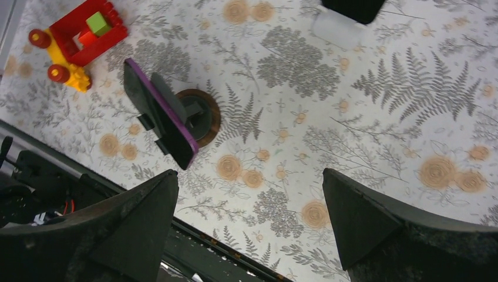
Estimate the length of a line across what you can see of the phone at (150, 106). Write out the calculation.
True size ≈ 14.5 cm
Endpoints: (124, 70), (191, 162)
Apparent size = √((191 − 124)² + (162 − 70)²) = 114 px
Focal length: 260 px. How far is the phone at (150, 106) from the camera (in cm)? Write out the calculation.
Distance from the camera = focal length × true size ÷ apparent size = 260 × 14.5 ÷ 114 = 33.1 cm
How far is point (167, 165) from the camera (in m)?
0.414
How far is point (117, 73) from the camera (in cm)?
42.5
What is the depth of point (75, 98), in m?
0.443
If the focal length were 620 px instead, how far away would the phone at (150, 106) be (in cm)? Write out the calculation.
Distance from the camera = focal length × true size ÷ apparent size = 620 × 14.5 ÷ 114 = 78.9 cm
